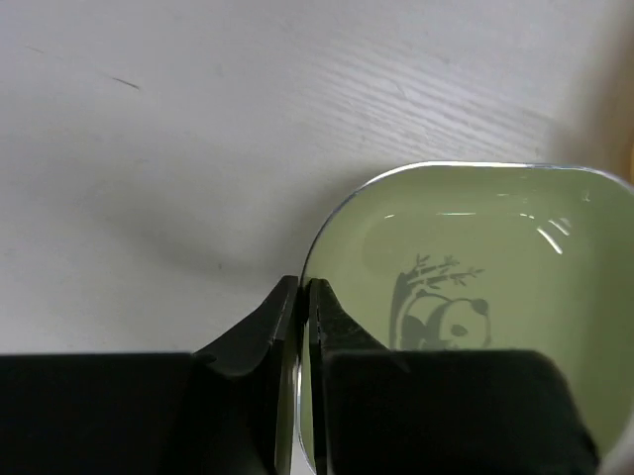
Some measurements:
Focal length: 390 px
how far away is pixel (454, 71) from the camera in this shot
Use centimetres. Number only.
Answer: 15.5
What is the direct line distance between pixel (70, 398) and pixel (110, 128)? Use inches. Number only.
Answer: 5.9
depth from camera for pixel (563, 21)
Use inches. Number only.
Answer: 6.0
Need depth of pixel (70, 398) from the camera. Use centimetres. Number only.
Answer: 3.1
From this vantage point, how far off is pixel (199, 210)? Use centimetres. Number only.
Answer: 16.2
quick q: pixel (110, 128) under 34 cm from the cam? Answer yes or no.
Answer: Yes
